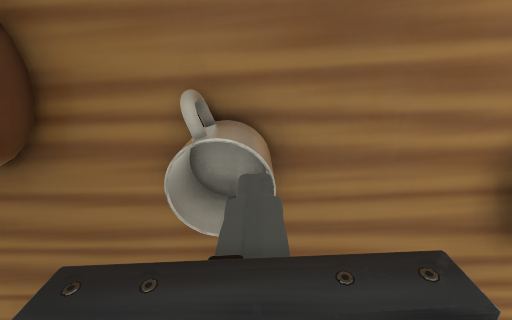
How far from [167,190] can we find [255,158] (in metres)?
0.094

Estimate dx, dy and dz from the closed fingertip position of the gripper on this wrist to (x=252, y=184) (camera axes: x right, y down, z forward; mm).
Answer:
(-2, -3, -18)

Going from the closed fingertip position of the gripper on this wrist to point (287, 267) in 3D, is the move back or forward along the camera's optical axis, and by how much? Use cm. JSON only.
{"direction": "back", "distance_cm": 9.3}

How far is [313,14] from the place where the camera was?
221mm

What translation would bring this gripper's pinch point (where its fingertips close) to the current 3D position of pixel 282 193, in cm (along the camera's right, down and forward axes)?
(2.9, 2.0, 12.5)

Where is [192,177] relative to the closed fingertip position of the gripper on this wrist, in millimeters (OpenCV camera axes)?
(-65, 1, 106)

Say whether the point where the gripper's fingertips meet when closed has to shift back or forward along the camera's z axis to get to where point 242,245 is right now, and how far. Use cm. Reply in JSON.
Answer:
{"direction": "back", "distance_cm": 6.5}

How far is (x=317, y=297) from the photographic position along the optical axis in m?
0.061

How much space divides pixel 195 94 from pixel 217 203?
0.113 m

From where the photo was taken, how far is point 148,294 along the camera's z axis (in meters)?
0.065

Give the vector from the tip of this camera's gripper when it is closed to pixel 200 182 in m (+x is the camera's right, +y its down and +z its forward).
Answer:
(-0.059, 0.007, 0.114)

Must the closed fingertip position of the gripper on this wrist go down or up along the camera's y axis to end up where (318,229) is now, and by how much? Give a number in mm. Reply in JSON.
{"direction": "down", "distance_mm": 64}

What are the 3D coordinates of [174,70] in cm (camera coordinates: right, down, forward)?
(-7.5, -8.2, 24.0)

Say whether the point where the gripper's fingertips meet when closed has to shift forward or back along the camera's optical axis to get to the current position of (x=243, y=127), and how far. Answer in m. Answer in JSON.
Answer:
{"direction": "forward", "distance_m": 0.076}

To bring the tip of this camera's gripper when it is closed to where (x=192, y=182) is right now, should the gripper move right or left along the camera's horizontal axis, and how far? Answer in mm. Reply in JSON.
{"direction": "left", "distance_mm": 64}

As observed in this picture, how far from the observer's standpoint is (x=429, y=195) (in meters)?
0.286

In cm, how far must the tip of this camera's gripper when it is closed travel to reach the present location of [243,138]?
5.7

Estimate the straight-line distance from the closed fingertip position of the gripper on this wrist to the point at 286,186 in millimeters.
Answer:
127

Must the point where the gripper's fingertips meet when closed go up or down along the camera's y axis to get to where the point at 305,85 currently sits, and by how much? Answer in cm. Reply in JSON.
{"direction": "up", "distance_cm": 8.7}

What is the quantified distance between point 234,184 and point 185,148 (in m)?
0.094
